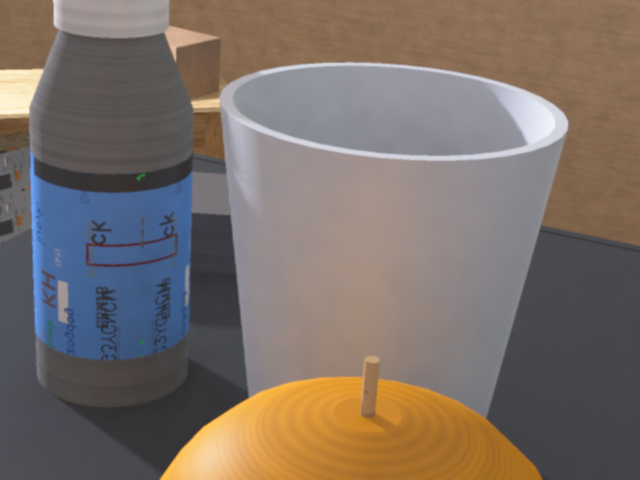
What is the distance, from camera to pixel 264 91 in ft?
0.997

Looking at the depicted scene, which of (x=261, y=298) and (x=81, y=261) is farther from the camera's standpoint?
(x=81, y=261)

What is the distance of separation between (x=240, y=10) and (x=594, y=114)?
133.7 centimetres

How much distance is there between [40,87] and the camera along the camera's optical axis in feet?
1.039

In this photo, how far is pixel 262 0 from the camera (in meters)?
4.303

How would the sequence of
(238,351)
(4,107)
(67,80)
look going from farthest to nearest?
(4,107)
(238,351)
(67,80)

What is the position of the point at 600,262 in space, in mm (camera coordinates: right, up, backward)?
(107, -9, -460)

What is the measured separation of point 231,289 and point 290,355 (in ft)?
0.458

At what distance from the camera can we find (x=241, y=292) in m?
0.291

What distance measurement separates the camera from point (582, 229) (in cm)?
402.9

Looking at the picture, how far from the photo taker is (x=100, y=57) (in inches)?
12.07

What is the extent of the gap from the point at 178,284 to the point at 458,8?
3762 mm

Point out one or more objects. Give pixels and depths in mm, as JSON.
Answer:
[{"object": "cup", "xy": [384, 221], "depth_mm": 253}]

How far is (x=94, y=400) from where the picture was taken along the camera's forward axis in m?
0.336

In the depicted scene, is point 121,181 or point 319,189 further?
point 121,181

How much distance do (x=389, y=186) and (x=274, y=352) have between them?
0.184 feet

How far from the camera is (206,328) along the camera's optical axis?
1.269 feet

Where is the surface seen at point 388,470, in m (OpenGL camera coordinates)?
(0.011, -0.036, -0.187)
